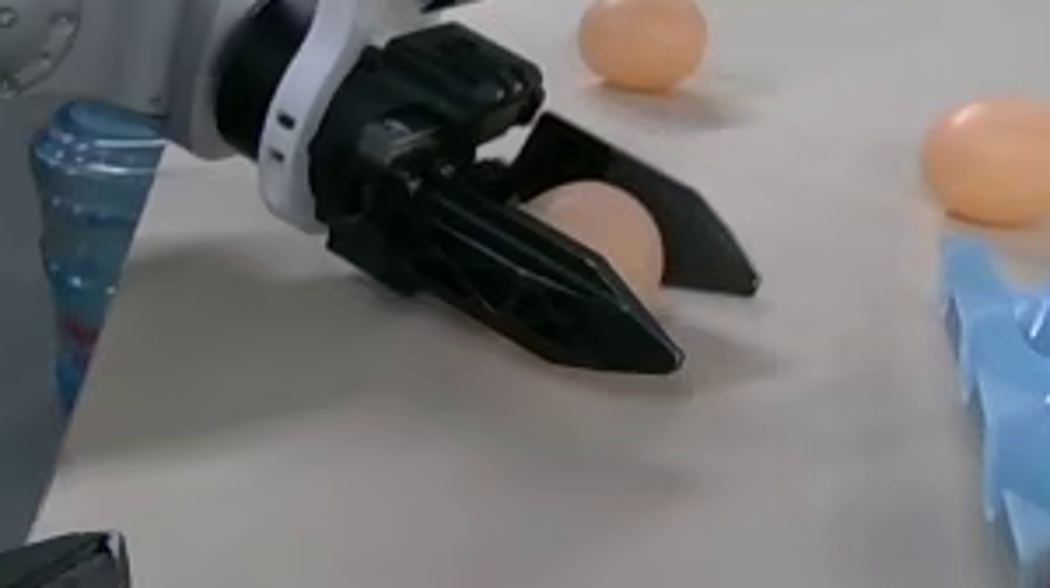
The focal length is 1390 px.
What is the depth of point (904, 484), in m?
0.318
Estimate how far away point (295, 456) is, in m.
0.321
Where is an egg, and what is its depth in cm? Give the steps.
Location: (999, 159)
Edges: (1004, 99), (1004, 225)
Apparent size = 225 - 99 = 126 px
Actual size ≈ 4.0 cm
Depth = focal length × actual size / apparent size = 1390 × 4.0 / 126 = 44.1 cm
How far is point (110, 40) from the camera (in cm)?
35.5
